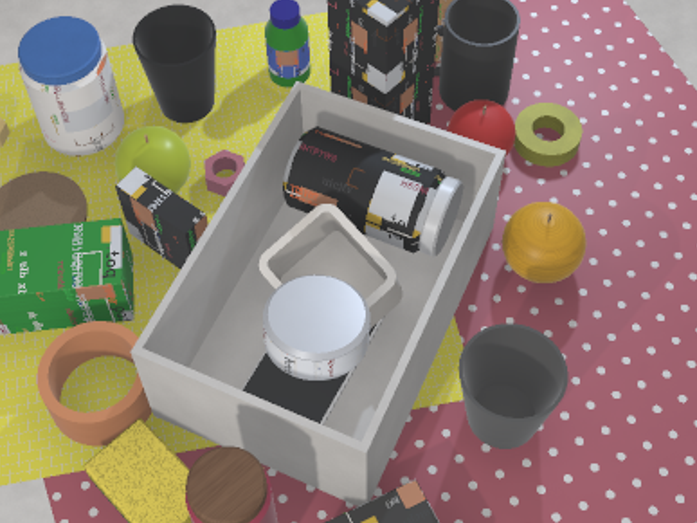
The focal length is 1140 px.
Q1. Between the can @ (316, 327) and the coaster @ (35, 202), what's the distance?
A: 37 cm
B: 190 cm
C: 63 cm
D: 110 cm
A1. A

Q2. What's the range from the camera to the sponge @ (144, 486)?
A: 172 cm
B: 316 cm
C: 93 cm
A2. C

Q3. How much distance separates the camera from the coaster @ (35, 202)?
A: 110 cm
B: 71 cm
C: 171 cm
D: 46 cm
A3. A

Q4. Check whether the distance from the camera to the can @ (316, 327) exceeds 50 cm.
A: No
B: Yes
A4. B

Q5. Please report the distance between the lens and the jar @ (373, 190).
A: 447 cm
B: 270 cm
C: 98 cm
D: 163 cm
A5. C

